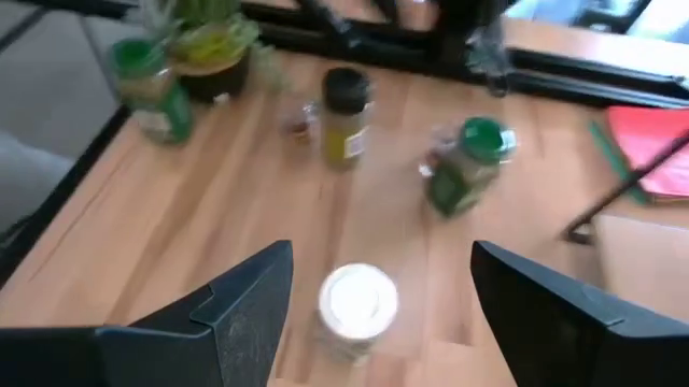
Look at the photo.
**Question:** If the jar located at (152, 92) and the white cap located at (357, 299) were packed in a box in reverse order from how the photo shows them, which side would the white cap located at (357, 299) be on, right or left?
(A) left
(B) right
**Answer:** A

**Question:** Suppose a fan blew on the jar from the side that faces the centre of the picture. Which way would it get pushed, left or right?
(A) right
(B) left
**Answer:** B

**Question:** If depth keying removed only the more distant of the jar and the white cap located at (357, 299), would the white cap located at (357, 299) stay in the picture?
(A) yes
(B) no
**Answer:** A

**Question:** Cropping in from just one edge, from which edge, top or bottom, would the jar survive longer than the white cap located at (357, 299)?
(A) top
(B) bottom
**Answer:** B

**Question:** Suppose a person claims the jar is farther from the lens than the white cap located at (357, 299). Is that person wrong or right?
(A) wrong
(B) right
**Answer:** B

